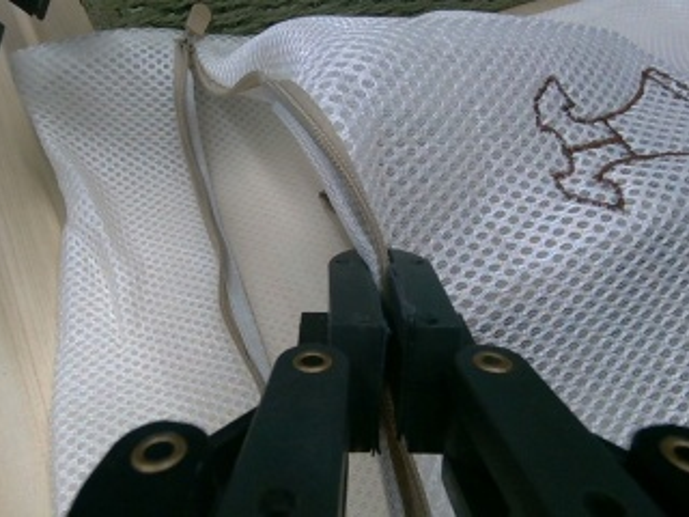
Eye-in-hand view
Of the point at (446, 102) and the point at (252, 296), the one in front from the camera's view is the point at (446, 102).
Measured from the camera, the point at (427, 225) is 15.0 centimetres away.
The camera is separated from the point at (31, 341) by 19.1 centimetres.
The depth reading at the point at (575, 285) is 14.8 centimetres.
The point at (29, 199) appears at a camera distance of 22.9 centimetres.
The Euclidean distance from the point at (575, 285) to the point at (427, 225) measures 5.0 centimetres.
